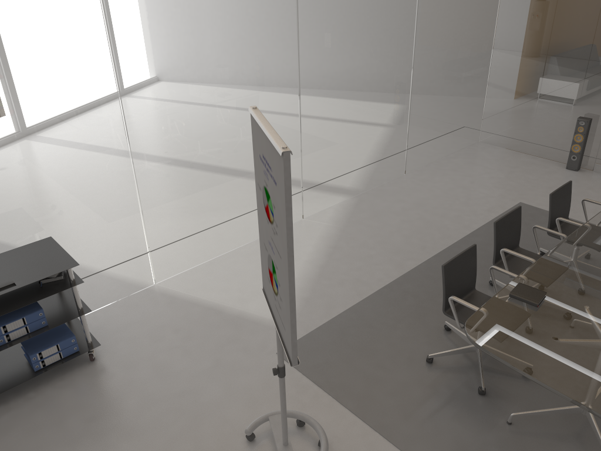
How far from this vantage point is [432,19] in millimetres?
6353

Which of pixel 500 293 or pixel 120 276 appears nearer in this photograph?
pixel 500 293

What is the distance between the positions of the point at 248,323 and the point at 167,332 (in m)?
0.66

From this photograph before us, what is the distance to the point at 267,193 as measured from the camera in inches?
93.7

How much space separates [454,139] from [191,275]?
180 inches

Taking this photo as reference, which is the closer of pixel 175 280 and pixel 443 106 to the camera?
pixel 175 280

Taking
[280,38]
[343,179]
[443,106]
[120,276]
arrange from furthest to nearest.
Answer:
[443,106] → [343,179] → [280,38] → [120,276]

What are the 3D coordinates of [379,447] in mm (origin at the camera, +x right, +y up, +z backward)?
(492, -1381, -3245)

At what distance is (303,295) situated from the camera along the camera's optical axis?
468cm

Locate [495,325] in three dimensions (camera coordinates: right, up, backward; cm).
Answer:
(117, -60, -313)

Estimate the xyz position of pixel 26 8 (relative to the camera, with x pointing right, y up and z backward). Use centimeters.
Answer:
(-181, 143, -344)

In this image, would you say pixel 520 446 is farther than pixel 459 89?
No

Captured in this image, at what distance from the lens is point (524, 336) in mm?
3034

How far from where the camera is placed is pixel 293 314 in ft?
7.55

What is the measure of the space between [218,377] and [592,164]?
19.2ft

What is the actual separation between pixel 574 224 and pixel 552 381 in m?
2.12

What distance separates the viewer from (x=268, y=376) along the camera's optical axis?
3.80 metres

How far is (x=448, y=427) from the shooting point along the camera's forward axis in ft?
11.0

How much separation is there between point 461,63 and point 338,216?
9.60ft

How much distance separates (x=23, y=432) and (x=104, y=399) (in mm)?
523

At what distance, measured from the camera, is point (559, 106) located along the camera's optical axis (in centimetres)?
706

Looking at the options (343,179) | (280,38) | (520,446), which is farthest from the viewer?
(343,179)

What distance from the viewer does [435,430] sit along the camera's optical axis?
334 centimetres
